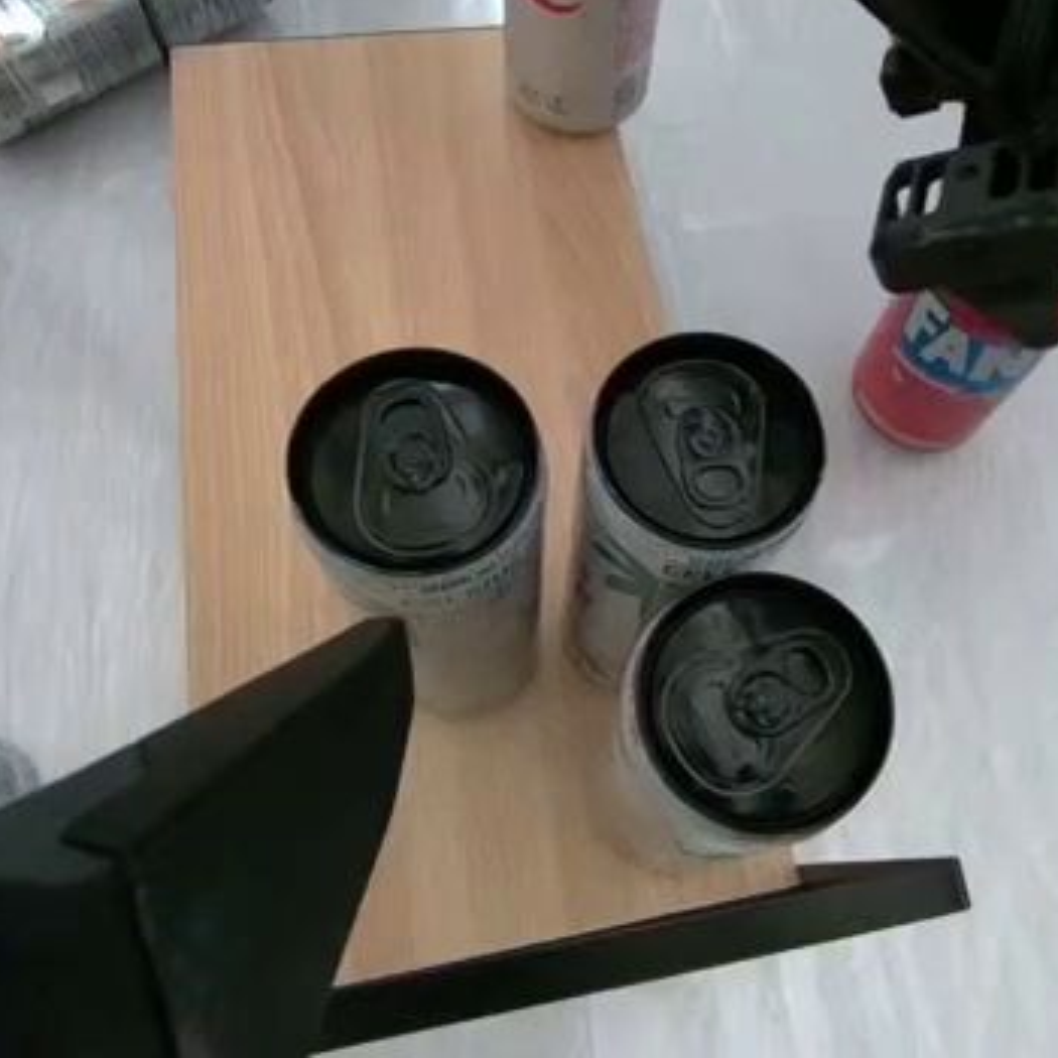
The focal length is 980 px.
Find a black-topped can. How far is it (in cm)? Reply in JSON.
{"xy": [412, 439], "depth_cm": 21.5}
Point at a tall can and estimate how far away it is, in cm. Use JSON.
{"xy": [702, 467], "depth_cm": 22.1}
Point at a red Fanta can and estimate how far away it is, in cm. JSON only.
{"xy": [944, 364], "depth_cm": 38.7}
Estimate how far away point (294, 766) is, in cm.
7.7
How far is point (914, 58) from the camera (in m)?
0.285
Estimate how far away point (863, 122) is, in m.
0.535
